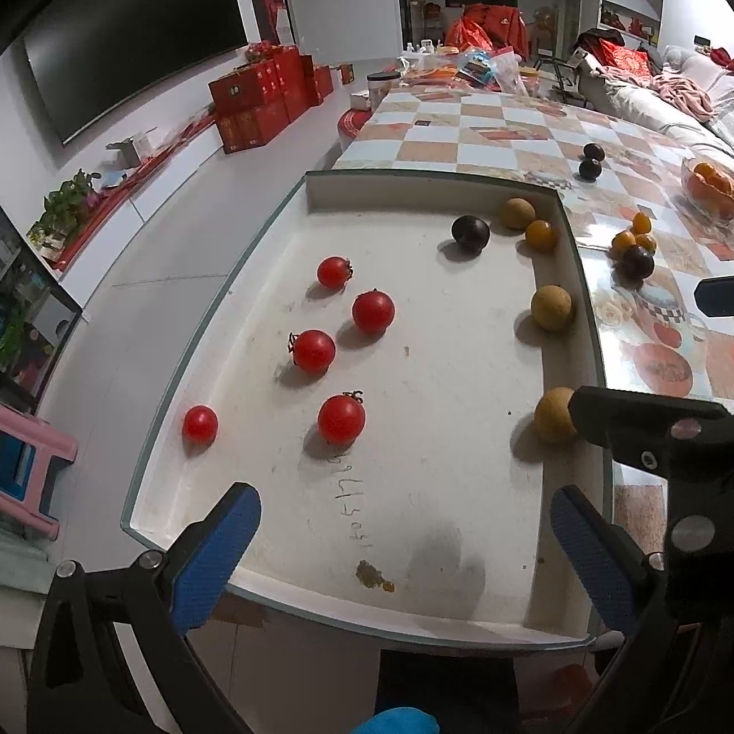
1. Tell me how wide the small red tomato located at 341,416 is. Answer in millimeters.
22
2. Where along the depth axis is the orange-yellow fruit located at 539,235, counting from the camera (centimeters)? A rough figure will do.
22
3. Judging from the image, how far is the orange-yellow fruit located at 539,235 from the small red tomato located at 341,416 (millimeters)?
187
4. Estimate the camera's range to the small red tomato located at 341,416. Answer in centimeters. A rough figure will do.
15
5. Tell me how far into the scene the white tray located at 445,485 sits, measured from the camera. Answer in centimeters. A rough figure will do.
15
